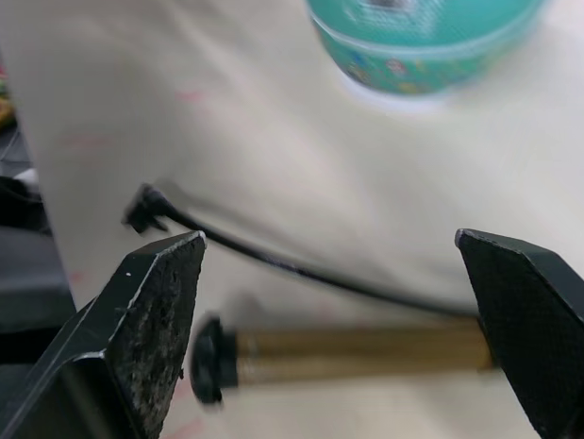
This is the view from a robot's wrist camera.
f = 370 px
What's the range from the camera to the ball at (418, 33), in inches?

About 9.1 in.

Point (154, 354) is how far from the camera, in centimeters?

About 6.8 cm.

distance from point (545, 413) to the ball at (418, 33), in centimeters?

About 22.7 cm.

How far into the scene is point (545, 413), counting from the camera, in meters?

About 0.067 m.

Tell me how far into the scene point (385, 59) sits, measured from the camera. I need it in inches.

About 9.9 in.

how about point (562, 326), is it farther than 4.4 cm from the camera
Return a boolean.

True

